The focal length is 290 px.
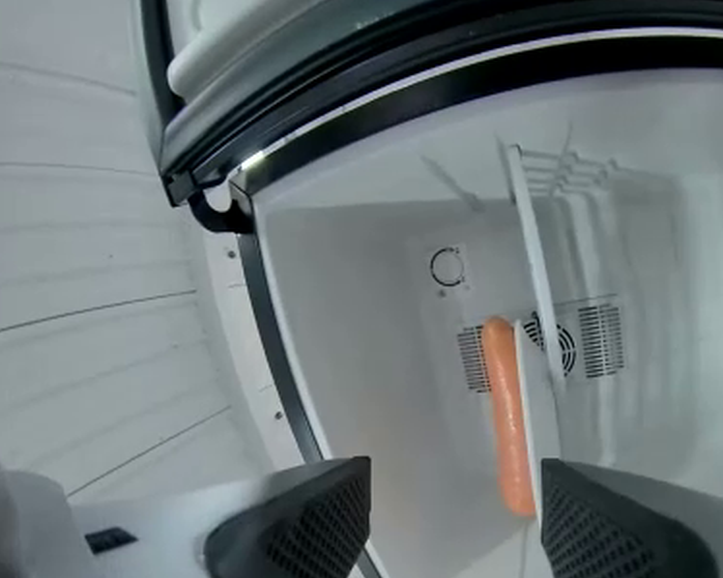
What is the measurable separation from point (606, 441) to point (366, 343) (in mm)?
326

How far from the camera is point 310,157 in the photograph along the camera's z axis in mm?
162

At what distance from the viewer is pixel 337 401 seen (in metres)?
0.203

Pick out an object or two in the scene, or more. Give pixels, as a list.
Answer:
- orange food (507, 418)

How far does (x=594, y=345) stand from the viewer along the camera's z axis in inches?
9.96

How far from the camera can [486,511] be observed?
0.872 ft

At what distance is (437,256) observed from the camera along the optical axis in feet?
1.102

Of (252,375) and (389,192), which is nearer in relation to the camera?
(389,192)

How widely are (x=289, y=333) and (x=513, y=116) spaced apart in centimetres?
17.4

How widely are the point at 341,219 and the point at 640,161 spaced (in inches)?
9.56

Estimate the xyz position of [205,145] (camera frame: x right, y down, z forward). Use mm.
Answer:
(-75, -66, 132)

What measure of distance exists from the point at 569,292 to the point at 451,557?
321 millimetres

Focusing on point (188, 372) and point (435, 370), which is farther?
point (188, 372)

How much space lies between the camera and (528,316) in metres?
0.290

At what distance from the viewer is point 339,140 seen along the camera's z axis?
0.151 meters

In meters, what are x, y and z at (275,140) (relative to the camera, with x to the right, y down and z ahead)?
(-0.042, -0.067, 0.133)

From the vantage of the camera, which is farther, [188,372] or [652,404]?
[188,372]

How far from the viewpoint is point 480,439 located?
0.330 metres
